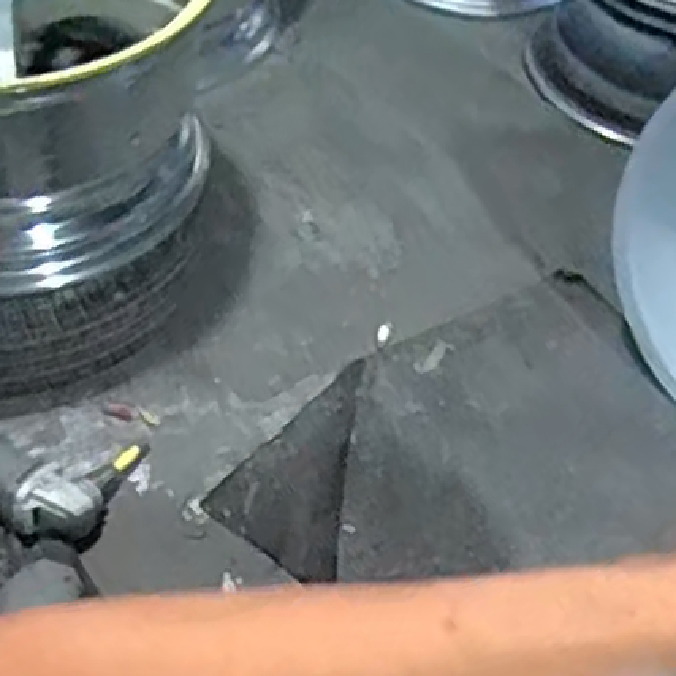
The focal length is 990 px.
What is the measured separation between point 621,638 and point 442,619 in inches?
2.04

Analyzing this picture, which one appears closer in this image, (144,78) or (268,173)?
(144,78)

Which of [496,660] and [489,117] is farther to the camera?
[489,117]

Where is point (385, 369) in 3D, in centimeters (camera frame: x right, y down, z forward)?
(5.1, 3.8, 113.2)

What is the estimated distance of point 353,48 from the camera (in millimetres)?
1657

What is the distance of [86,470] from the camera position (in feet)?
3.27

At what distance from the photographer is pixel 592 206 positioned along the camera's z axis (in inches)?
52.23

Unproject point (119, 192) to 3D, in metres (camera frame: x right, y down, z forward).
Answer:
(-0.216, -0.142, 0.979)

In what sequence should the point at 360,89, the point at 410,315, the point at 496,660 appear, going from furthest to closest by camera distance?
the point at 360,89 → the point at 410,315 → the point at 496,660

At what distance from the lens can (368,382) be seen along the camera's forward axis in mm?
1114

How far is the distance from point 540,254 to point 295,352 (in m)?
0.36

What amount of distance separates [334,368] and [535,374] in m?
0.23

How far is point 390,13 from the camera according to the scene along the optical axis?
172.0cm

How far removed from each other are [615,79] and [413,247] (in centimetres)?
51.0

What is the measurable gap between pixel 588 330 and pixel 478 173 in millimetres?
301

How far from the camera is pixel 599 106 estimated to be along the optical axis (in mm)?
1639

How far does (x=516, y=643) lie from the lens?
11.03 inches

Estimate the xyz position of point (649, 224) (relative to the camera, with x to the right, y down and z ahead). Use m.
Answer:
(0.327, -0.115, 1.146)

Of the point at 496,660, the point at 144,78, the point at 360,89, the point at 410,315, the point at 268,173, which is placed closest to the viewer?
the point at 496,660

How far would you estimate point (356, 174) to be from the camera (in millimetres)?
1380

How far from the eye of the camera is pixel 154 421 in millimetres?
1044

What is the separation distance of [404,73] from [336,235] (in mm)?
411

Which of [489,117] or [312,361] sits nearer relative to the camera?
[312,361]
